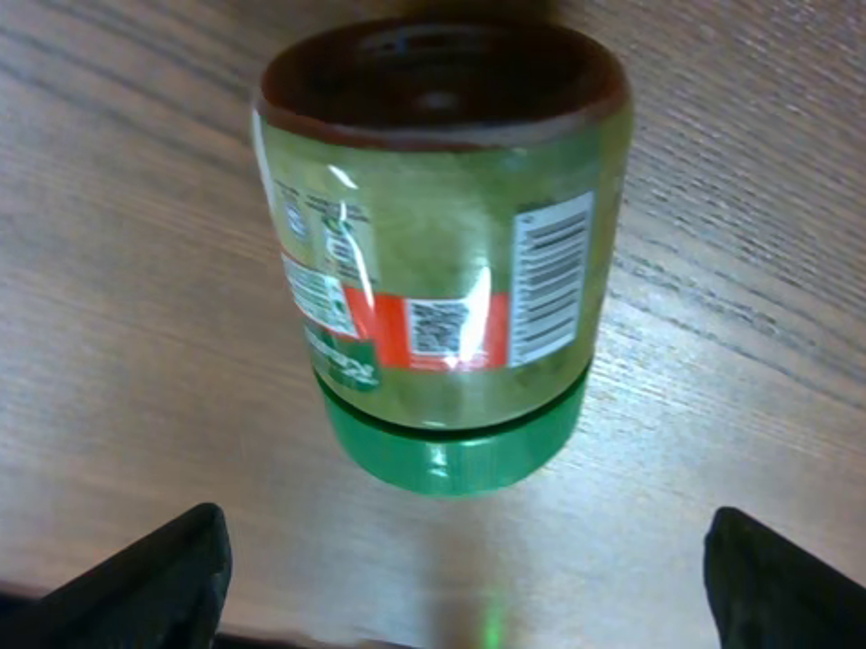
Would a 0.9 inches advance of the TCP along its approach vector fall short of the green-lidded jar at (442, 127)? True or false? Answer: False
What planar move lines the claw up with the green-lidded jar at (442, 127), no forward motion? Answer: Left by 0.1 inches / up by 2.5 inches
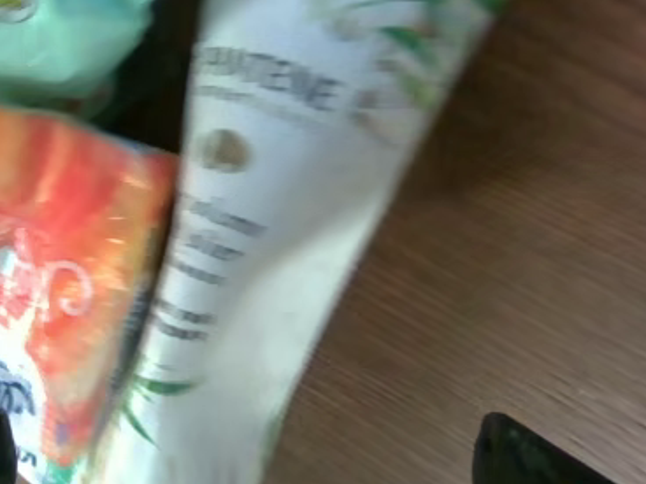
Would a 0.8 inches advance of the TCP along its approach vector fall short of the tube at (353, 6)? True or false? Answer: True
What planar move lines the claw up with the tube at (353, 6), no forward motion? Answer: Right by 0.8 inches / up by 2.6 inches
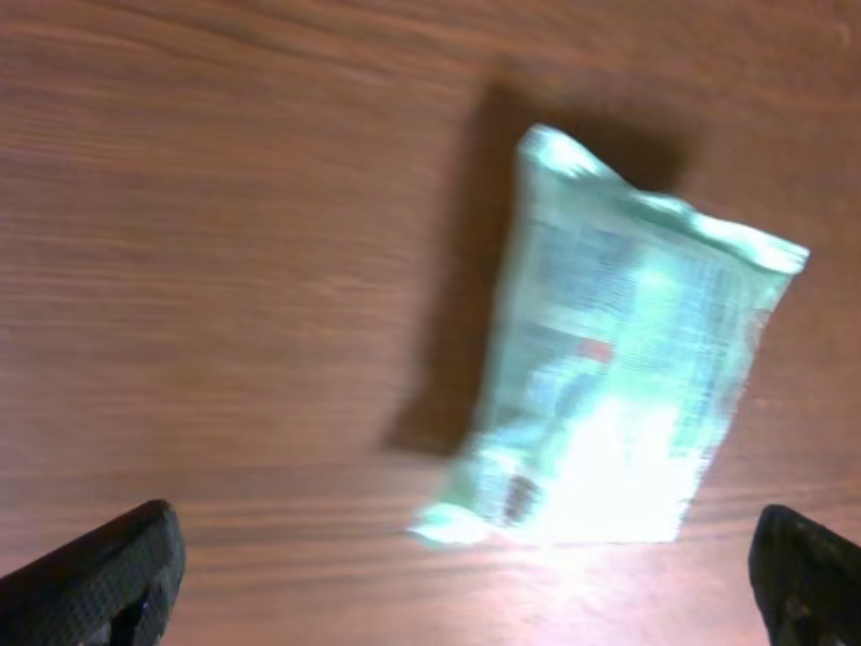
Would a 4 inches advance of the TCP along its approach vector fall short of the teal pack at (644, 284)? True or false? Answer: False
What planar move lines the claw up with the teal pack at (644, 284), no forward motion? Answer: Right by 2.0 inches / up by 0.5 inches
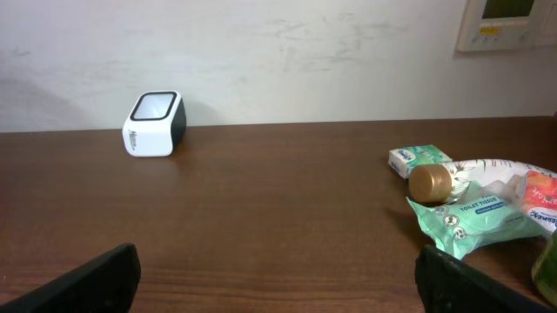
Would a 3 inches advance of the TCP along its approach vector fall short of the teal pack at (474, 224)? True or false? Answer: True
